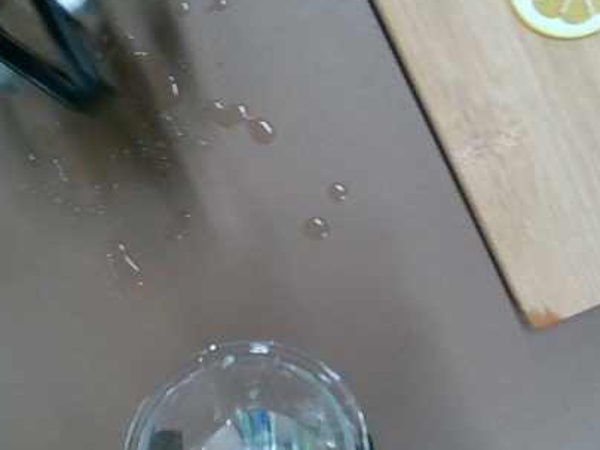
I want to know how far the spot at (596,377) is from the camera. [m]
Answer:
0.293m, roughly.
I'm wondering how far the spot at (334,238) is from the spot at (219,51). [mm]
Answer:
About 114mm, straight-line.
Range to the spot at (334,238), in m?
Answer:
0.304m or so.
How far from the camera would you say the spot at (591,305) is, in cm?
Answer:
Looks like 27.4cm.
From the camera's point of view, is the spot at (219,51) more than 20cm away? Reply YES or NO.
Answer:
YES
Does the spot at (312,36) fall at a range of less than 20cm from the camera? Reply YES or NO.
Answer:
NO
